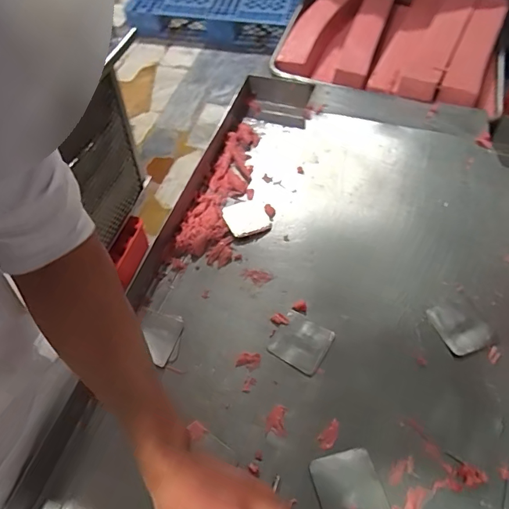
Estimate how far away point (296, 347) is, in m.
0.689
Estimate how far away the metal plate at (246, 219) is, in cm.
83.5
